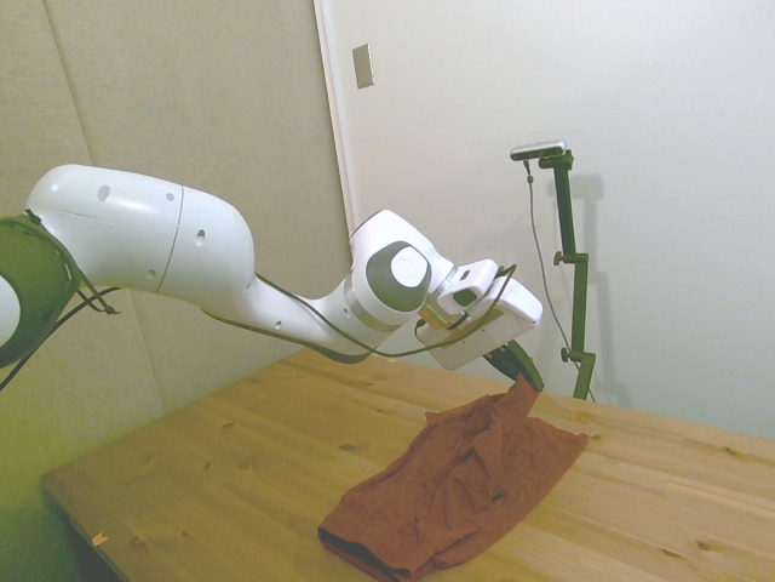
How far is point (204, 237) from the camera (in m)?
0.437
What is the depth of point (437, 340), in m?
0.725
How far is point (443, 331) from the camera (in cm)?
70.4
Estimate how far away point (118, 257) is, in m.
0.412
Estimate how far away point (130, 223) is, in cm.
40.8
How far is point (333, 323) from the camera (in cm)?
61.1
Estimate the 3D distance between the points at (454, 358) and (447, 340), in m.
0.034
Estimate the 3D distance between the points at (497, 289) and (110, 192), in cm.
43.4
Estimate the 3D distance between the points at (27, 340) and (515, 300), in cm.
49.5
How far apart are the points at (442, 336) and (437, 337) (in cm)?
0.8
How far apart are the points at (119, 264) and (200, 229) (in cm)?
7.4
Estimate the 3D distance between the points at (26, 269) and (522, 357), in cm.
57.6
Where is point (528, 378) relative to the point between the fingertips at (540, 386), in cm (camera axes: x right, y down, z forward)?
-2.2, -1.3, -1.3
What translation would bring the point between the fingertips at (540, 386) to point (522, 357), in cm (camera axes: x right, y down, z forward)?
-3.2, -4.5, -1.9
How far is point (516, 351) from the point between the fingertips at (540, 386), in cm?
7.2
